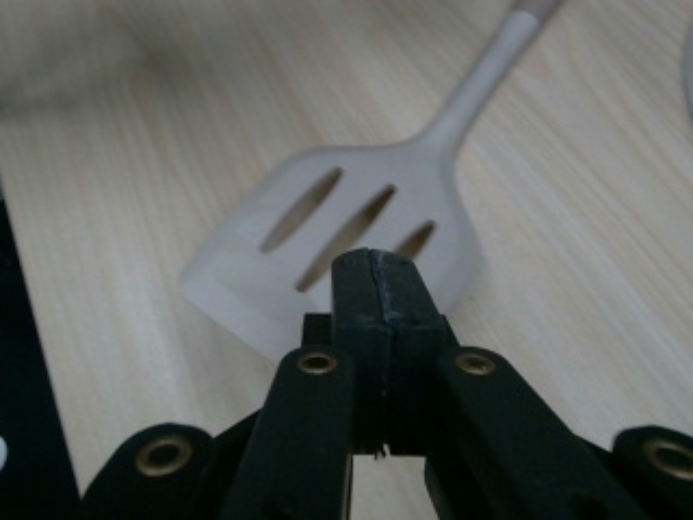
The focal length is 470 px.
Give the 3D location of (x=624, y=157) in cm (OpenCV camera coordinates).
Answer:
(11.5, -4.3, 19.8)

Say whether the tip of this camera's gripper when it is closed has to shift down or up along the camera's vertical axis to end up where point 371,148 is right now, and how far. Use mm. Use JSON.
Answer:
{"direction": "up", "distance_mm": 50}

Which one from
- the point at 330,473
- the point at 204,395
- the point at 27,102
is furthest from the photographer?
the point at 27,102

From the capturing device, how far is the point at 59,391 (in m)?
0.167

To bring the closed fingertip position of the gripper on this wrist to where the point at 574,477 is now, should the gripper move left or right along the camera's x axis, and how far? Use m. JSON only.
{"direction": "right", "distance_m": 0.020}

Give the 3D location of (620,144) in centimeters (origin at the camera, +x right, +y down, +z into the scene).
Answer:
(11.4, -4.8, 20.0)

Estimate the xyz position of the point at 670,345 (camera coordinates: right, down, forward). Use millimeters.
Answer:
(114, 30, 170)

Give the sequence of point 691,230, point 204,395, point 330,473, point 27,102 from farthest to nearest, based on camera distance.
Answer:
1. point 27,102
2. point 691,230
3. point 204,395
4. point 330,473

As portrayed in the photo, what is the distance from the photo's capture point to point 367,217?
160 millimetres

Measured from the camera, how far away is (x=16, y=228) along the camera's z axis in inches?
7.53

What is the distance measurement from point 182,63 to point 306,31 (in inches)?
2.41

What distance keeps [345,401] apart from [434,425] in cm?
2.1

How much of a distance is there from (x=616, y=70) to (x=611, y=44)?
0.59 inches

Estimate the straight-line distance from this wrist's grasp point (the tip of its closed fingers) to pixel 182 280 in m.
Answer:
0.059

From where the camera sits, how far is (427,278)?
0.491ft

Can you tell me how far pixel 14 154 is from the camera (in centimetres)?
20.5

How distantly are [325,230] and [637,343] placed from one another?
0.118 metres

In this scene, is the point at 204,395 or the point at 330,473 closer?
the point at 330,473

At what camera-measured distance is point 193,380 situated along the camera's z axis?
0.550 ft

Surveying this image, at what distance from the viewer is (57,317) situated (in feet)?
0.583

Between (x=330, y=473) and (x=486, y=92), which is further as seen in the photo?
(x=486, y=92)

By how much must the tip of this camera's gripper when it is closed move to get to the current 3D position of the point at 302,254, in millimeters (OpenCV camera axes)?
(-18, -8, 34)

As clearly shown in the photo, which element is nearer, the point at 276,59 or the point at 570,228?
the point at 570,228

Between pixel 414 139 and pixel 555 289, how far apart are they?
0.261ft

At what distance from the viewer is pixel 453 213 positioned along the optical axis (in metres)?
0.168

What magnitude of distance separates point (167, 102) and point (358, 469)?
17.5 cm

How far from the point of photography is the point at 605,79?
0.696ft
